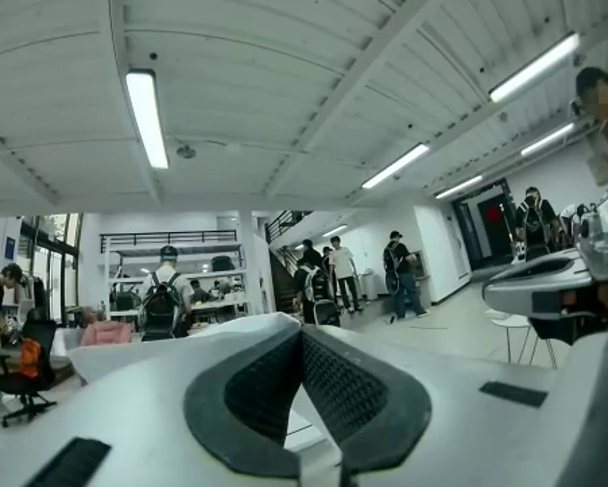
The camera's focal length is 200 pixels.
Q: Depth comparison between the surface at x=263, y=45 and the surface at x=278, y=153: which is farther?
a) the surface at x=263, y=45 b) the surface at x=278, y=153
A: b
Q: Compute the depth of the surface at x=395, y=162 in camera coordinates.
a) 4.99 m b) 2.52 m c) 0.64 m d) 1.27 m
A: b
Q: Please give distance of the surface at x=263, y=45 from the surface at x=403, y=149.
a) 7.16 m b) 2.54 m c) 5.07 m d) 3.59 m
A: b
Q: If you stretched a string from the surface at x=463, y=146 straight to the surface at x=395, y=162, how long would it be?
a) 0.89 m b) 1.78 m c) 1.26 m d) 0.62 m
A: b
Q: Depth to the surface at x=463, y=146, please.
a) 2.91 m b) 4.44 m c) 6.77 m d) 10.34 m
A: a
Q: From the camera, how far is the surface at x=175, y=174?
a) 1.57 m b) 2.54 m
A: b
